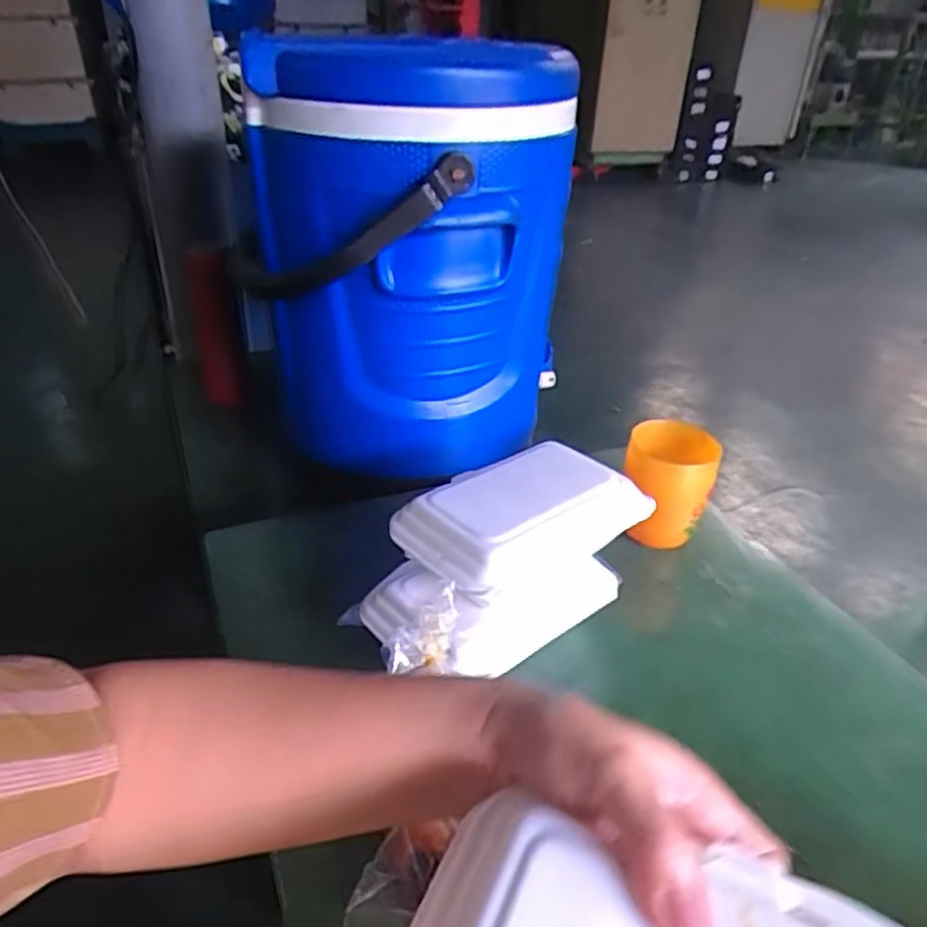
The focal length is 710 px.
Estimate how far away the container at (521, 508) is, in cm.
53.2
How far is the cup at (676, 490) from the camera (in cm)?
67.2
